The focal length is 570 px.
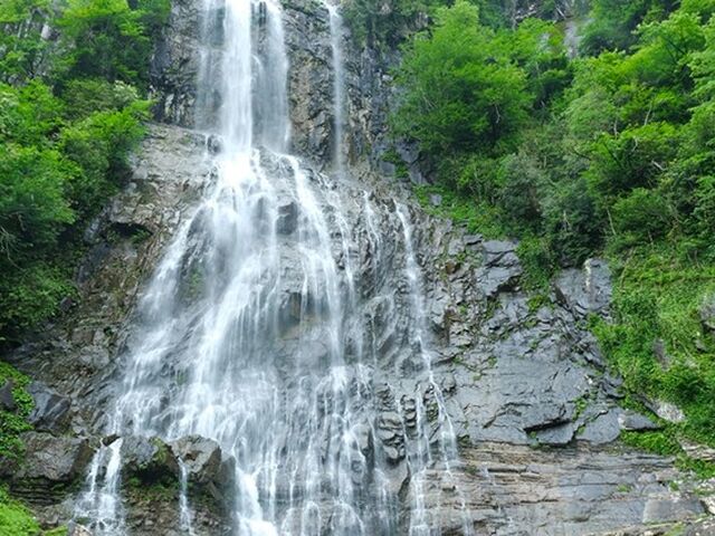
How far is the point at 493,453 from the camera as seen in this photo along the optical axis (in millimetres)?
12992

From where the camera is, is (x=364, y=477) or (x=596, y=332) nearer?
(x=364, y=477)

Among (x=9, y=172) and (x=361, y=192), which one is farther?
(x=361, y=192)

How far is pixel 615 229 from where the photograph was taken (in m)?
15.8

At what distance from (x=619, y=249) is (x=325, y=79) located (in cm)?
1599

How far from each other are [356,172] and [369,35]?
31.1 ft

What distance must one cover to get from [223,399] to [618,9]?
2232 cm

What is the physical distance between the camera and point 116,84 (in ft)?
66.8

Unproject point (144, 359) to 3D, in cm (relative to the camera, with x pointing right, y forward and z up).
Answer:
(-533, 1428, -228)

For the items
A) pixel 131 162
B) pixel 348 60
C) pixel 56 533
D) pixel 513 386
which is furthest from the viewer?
pixel 348 60

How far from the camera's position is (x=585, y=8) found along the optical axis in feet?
101

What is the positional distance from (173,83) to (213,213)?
983 centimetres

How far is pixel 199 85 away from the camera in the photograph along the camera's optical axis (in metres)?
24.7

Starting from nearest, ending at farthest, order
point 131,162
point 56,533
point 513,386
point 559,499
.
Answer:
1. point 56,533
2. point 559,499
3. point 513,386
4. point 131,162

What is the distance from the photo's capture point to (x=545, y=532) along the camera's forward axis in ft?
36.7

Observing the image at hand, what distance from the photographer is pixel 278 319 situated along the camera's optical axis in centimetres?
1538

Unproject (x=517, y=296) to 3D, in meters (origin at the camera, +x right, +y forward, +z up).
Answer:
(4.79, 17.05, -0.85)

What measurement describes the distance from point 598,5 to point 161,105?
19.2 metres

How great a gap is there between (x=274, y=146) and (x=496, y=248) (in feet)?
34.6

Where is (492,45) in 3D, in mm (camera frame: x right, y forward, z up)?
(5429, 23000, 8989)

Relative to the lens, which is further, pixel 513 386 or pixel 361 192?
pixel 361 192

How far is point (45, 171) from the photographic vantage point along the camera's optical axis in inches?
544

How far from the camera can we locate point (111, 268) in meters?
16.3
